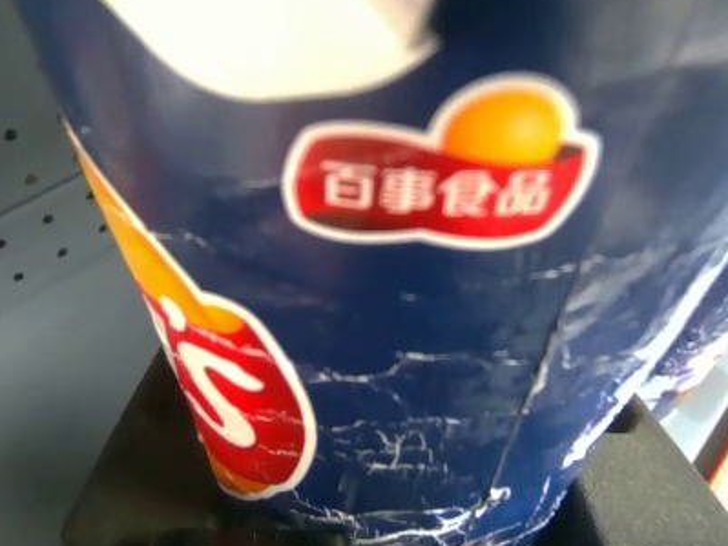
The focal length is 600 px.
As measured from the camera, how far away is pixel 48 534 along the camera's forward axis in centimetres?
22.6

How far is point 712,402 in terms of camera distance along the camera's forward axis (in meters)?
0.309

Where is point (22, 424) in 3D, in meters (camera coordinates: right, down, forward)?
(-0.151, 0.067, 0.253)

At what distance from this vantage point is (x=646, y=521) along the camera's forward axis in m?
0.073

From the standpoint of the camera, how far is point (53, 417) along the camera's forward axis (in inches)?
10.12

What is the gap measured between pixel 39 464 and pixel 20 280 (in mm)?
95

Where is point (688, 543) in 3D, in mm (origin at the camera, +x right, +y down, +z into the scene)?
(38, 31, 72)

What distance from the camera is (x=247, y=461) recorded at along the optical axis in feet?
0.209

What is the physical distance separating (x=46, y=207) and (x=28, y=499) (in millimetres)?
133

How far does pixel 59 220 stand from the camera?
0.286m

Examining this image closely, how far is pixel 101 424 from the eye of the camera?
0.842ft

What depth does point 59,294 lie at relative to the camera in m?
0.299

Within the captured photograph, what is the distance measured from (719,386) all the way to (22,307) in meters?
0.356

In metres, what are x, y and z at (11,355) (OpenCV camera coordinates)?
(-0.168, 0.039, 0.273)

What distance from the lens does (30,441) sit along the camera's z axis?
0.815ft
